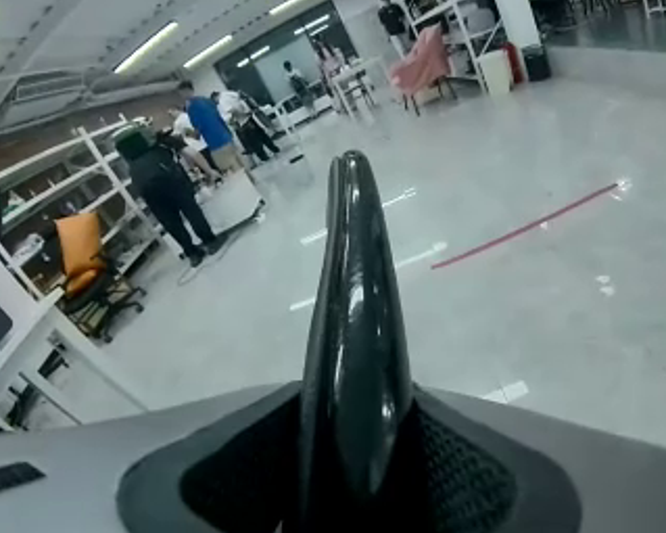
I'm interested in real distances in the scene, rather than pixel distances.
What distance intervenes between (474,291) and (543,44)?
3.16 m

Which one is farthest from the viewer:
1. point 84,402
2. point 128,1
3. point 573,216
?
point 128,1

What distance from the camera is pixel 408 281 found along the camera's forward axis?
1.32 m

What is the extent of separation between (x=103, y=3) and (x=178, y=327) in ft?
12.23

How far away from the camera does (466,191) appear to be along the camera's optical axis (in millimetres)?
1613

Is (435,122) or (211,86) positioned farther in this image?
(211,86)

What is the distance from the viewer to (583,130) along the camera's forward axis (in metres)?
1.48

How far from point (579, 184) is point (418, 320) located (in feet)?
3.29

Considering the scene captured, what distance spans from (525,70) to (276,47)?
13.036ft

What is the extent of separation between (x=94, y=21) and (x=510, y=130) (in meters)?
4.73

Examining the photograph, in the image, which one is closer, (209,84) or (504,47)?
(504,47)

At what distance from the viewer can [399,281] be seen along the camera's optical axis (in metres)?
1.34

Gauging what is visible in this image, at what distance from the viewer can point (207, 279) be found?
2417mm

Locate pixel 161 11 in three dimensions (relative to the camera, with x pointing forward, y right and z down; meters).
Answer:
(3.414, -2.561, -3.576)

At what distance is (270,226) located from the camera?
263.6cm

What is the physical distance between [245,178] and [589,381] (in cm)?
314.8

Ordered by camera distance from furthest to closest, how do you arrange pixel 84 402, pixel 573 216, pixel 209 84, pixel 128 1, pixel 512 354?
pixel 209 84 > pixel 128 1 > pixel 84 402 > pixel 573 216 > pixel 512 354

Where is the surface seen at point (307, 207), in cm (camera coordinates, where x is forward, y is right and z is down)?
(255.5, -20.9, -47.8)

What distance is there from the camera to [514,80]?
2673 mm

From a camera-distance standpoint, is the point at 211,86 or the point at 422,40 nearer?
the point at 422,40

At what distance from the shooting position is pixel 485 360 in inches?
34.64

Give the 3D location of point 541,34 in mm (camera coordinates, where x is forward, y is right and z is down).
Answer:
(2790, 2570, -2825)

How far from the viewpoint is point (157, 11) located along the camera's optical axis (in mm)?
3387
